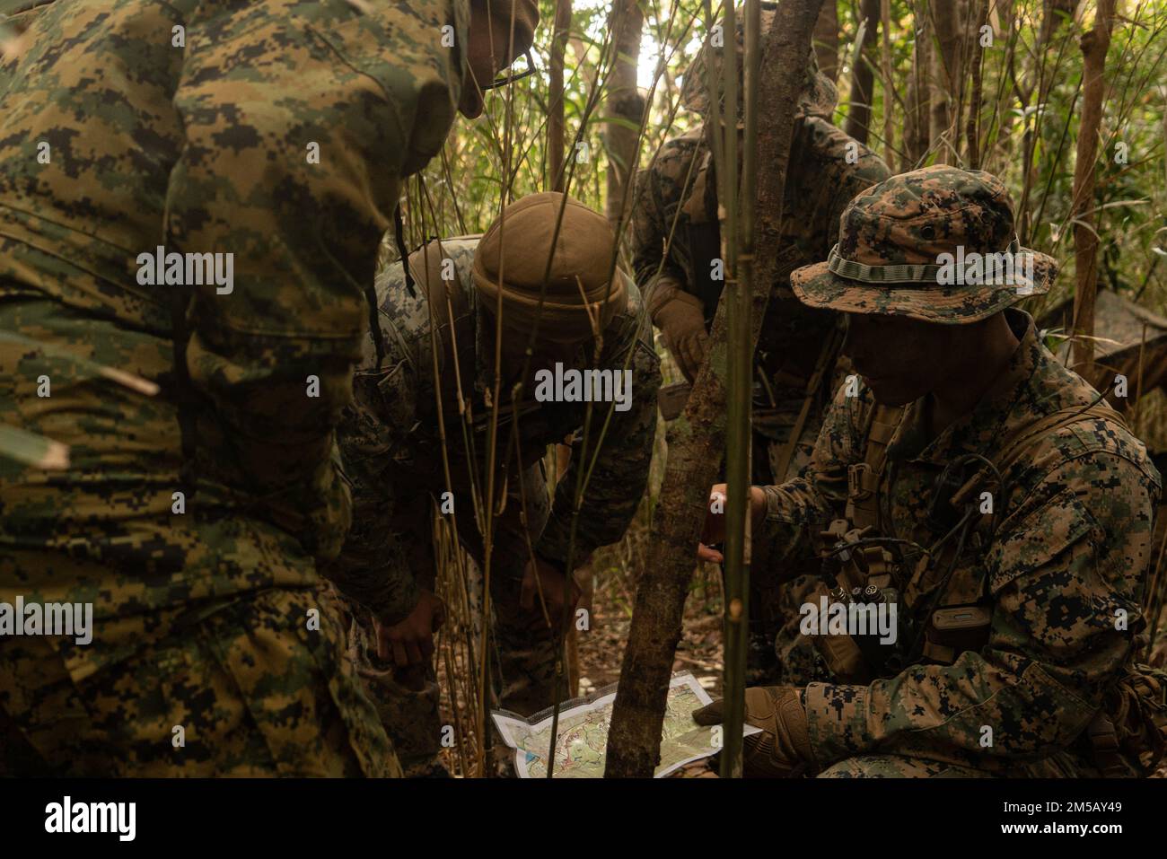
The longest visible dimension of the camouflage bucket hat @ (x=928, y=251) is 0.32 m.
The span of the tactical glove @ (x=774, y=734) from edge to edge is 0.11 m.
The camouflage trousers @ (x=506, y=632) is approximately 0.38 m in width.
